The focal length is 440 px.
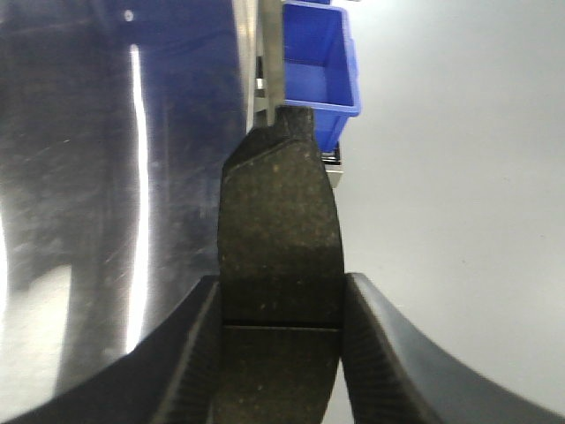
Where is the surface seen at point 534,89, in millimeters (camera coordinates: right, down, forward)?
(918, -394, 1600)

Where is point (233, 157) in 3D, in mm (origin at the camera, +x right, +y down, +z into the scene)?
(-15, -12, 135)

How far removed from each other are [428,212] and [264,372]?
4.306 ft

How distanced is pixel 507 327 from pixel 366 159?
63.7 centimetres

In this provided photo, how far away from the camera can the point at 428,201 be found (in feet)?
4.512

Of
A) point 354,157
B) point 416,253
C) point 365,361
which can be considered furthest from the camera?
point 354,157

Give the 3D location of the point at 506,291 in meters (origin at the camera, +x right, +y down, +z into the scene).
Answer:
(0.628, 0.264, 1.232)

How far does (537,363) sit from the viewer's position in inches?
44.95

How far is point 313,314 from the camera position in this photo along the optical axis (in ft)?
0.403

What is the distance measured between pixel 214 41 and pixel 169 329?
0.409m

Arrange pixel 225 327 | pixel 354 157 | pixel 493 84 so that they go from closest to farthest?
pixel 225 327, pixel 354 157, pixel 493 84

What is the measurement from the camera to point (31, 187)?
0.366 m

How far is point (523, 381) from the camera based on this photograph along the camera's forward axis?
1.119 meters

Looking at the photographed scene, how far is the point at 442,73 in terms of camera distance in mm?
1645

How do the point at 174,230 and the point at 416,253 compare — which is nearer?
the point at 174,230

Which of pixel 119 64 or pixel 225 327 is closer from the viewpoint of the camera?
pixel 225 327

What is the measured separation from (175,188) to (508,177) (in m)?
1.333

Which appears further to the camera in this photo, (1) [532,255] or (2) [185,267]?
(1) [532,255]

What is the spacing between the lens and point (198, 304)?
0.107m

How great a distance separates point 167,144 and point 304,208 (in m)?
0.292

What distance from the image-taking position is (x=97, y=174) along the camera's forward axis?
0.375 m

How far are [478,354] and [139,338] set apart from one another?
42.76 inches

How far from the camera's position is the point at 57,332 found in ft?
1.019
